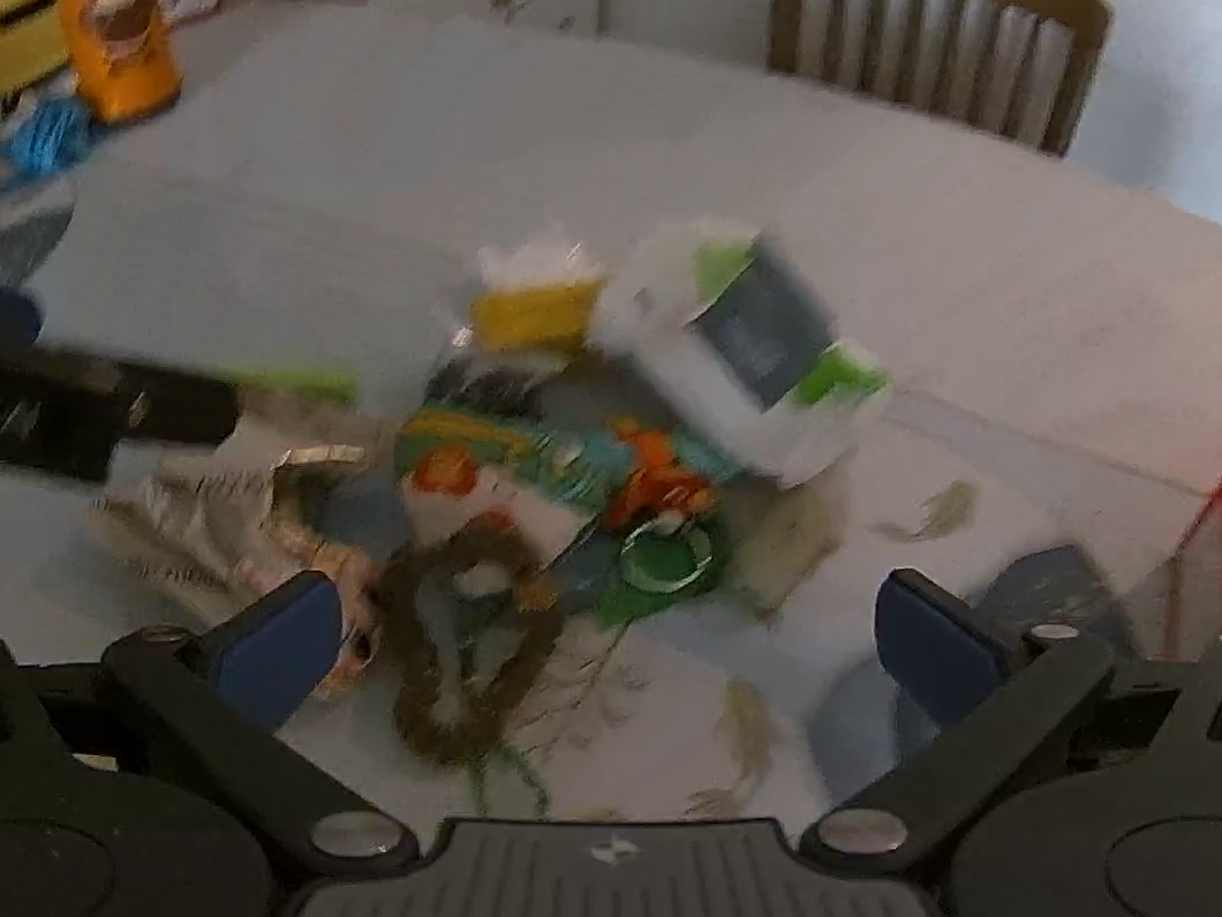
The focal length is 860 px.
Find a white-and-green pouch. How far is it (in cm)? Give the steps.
Location: (759, 344)
Edges: (634, 249), (854, 440)
Size in pixels = √((854 - 634)² + (440 - 249)²) = 291 px
Actual size ≈ 11.4 cm
Distance from the camera = focal length × actual size / size in pixels = 860 × 11.4 / 291 = 33.7 cm
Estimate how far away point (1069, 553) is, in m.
0.312
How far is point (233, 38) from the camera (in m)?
0.686
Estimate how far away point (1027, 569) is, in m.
0.306
